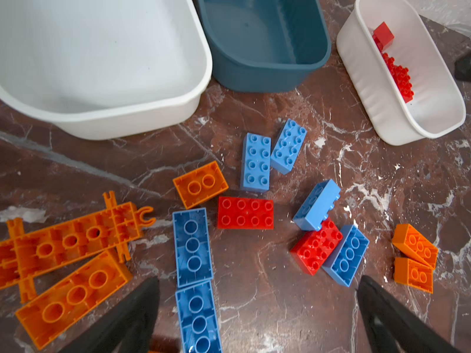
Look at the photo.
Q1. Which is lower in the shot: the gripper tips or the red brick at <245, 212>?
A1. The gripper tips.

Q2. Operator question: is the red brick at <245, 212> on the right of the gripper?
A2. No.

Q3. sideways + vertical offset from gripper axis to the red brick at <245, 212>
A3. Left: 0.012 meters and down: 0.045 meters.

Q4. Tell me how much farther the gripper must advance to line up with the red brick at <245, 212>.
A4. 0.117 meters.

